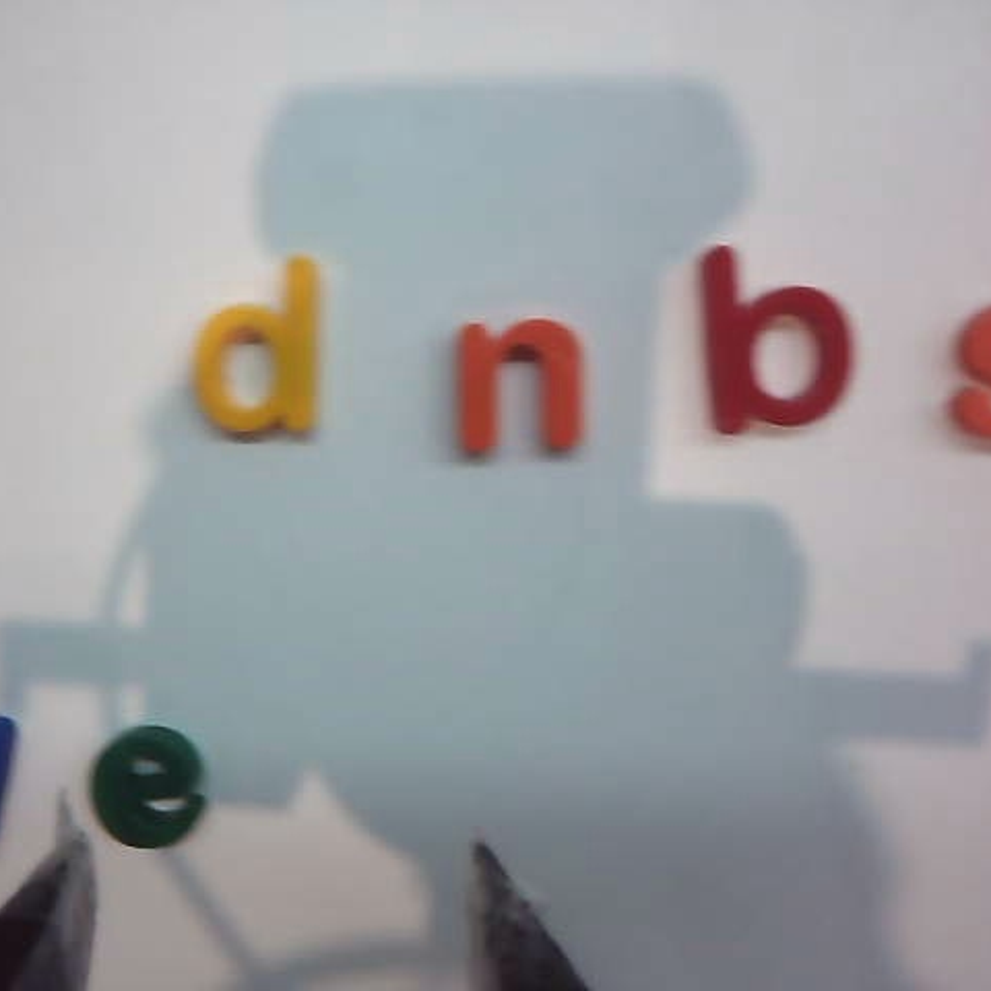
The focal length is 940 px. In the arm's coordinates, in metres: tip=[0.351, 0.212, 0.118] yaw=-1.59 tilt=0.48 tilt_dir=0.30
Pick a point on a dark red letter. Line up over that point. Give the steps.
Dark red letter: at (736, 325)
Going straight down, the gripper lands at: (396, 645)
Offset right in the image ≈ 0.057 m
Offset up in the image ≈ 0.060 m
Image right, in the arm's axes = (cos(yaw), sin(yaw)) = (cos(-1.59), sin(-1.59)) = (-0.019, -1.000)
Image up, in the arm's axes = (-sin(yaw), cos(yaw)) = (1.000, -0.019)
Move = offset right × image right + offset up × image up = 0.057 × (-0.019, -1.000) + 0.060 × (1.000, -0.019) = (0.059, -0.058) m
Goal = tip + move = (0.351, 0.212) + (0.059, -0.058) = (0.410, 0.154) m
Length of the move = √(0.059² + (-0.058)²) = 0.083 m
Lined up before moving (within 0.02 m)? 0.083 ≥ 0.02, so no
